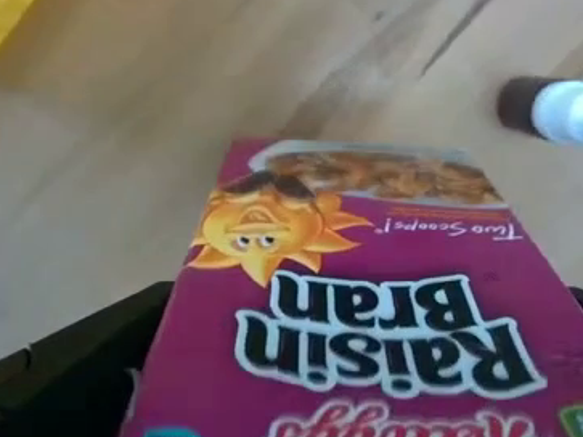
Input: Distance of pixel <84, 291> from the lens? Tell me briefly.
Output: From the lens, pixel <84, 291> is about 18.2 cm away.
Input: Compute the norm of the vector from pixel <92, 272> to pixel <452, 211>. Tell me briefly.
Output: A straight line from pixel <92, 272> to pixel <452, 211> would be 12.2 cm long.
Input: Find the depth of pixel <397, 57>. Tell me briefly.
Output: The camera is separated from pixel <397, 57> by 16.6 cm.
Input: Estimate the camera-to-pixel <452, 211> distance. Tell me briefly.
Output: The z-distance from the camera to pixel <452, 211> is 12.1 cm.
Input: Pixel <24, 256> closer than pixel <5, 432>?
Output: no
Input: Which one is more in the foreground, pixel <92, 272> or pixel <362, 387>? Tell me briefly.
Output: In the comparison between pixel <92, 272> and pixel <362, 387>, the closer to the camera is pixel <362, 387>.
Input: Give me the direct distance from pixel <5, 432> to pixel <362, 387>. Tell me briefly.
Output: The direct distance between pixel <5, 432> and pixel <362, 387> works out to 4.4 cm.
